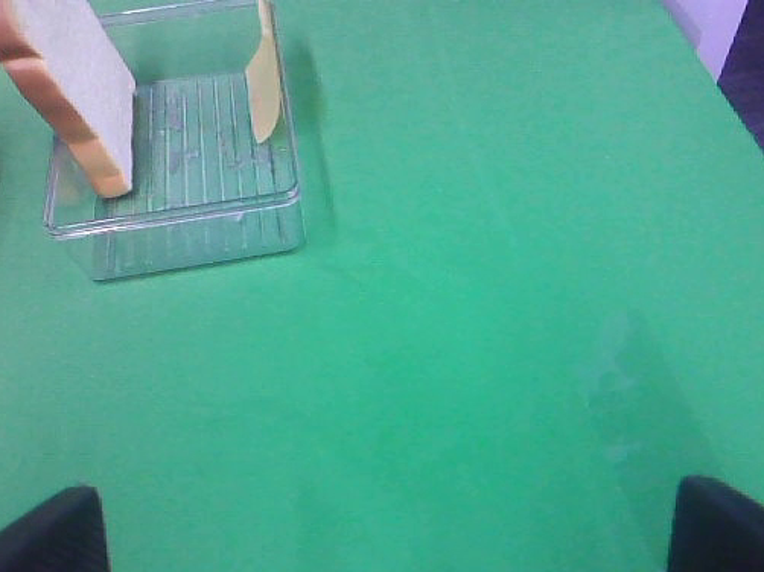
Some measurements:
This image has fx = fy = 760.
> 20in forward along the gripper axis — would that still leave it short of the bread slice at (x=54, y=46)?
no
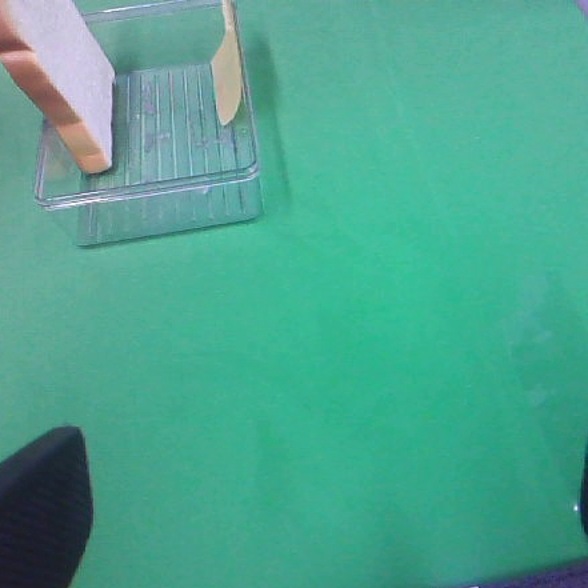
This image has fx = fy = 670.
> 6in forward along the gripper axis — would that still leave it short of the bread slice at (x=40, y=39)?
yes
